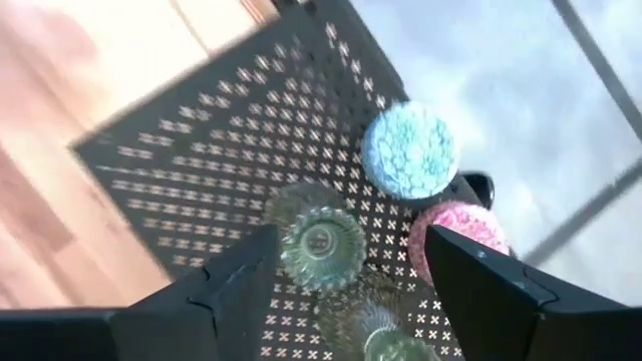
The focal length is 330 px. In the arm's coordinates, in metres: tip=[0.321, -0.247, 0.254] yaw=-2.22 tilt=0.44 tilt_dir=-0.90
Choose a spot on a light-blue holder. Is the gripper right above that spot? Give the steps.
Light-blue holder: pixel (408, 151)
Where the gripper would land: (320, 218)
Error right in the image ≈ 0.053 m
Error up in the image ≈ 0.046 m
Image right, in the arm's axes = (cos(yaw), sin(yaw)) = (cos(-2.22), sin(-2.22)) = (-0.605, -0.797)
Image up, in the arm's axes = (-sin(yaw), cos(yaw)) = (0.797, -0.605)
Move = error right × image right + error up × image up = 0.053 × (-0.605, -0.797) + 0.046 × (0.797, -0.605) = (0.005, -0.070) m
Goal = tip + move = (0.321, -0.247) + (0.005, -0.070) = (0.326, -0.317) m
Length of the move = √(0.005² + (-0.070)²) = 0.070 m
Lined up (within 0.02 m)? 0.070 ≥ 0.02, so no
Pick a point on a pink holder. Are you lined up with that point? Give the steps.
Pink holder: pixel (463, 218)
Where the gripper would land: (320, 218)
Error right in the image ≈ 0.089 m
Error up in the image ≈ 0.002 m
Image right, in the arm's axes = (cos(yaw), sin(yaw)) = (cos(-2.22), sin(-2.22)) = (-0.605, -0.797)
Image up, in the arm's axes = (-sin(yaw), cos(yaw)) = (0.797, -0.605)
Move = error right × image right + error up × image up = 0.089 × (-0.605, -0.797) + 0.002 × (0.797, -0.605) = (-0.052, -0.072) m
Goal = tip + move = (0.321, -0.247) + (-0.052, -0.072) = (0.269, -0.319) m
Length of the move = √((-0.052)² + (-0.072)²) = 0.089 m
Lined up (within 0.02 m)? 0.089 ≥ 0.02, so no
